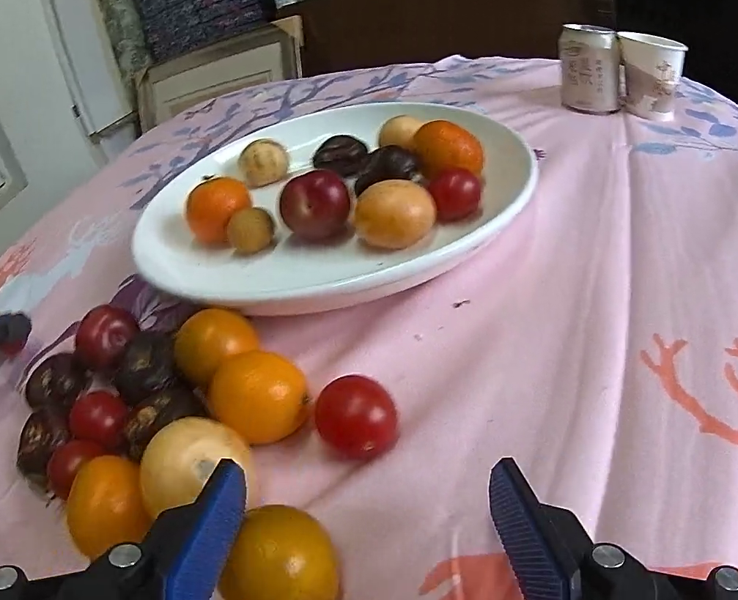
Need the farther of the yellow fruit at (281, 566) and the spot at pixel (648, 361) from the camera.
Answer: The spot at pixel (648, 361)
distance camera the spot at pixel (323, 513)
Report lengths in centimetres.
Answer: 13.8 cm
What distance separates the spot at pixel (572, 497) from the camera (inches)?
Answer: 4.8 in
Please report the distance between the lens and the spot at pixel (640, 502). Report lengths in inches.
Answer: 4.6 in
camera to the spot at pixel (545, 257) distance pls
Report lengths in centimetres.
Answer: 22.3 cm
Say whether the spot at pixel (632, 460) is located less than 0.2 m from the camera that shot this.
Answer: Yes
